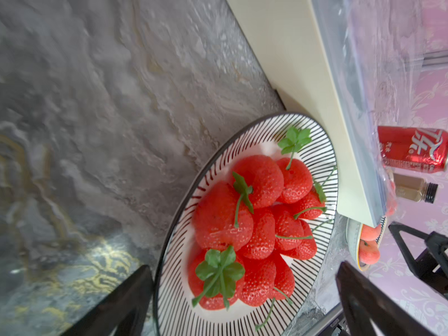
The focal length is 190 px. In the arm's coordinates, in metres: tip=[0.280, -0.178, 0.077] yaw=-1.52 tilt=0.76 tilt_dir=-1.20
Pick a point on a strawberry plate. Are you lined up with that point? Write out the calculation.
Strawberry plate: pixel (179, 319)
Going straight down, the gripper lands at: (217, 245)
Offset right in the image: about -0.021 m
Offset up in the image: about -0.052 m
Image right, in the arm's axes = (cos(yaw), sin(yaw)) = (cos(-1.52), sin(-1.52)) = (0.051, -0.999)
Image up, in the arm's axes = (-sin(yaw), cos(yaw)) = (0.999, 0.051)
Move = offset right * image right + offset up * image up = -0.021 * (0.051, -0.999) + (-0.052) * (0.999, 0.051) = (-0.053, 0.018) m
New position = tip + move = (0.280, -0.178) + (-0.053, 0.018) = (0.227, -0.160) m
Distance to move = sqrt((-0.053)^2 + 0.018^2) = 0.056 m
Lined up (within 0.02 m)? 0.056 >= 0.02, so no
